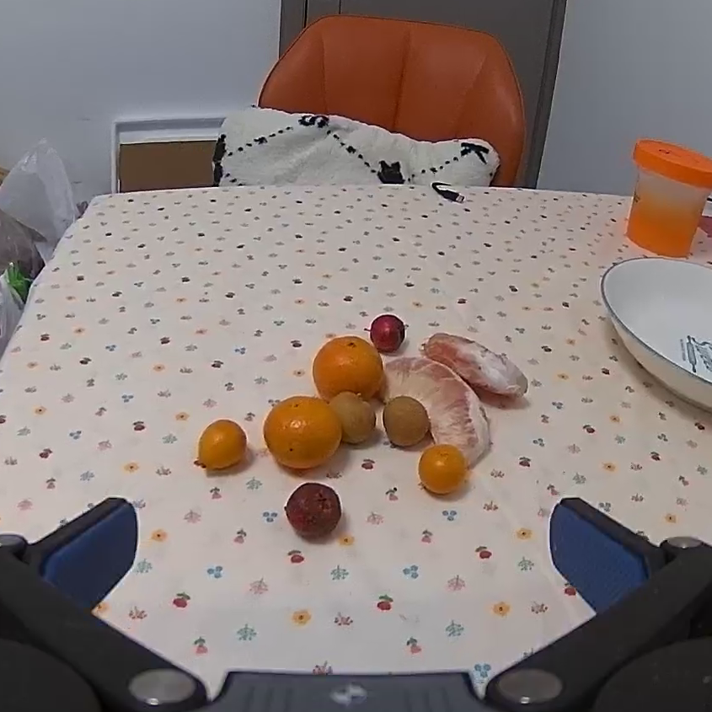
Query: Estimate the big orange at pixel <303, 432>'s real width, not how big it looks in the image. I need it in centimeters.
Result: 4 cm.
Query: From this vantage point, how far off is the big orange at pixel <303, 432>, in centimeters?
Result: 31 cm.
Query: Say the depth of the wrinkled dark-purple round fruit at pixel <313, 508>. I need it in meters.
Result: 0.28 m.
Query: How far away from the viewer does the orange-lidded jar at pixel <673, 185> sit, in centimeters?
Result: 56 cm.
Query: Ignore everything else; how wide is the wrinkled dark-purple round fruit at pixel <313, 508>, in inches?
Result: 1 in.
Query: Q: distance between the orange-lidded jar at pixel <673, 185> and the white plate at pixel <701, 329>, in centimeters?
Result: 18 cm.
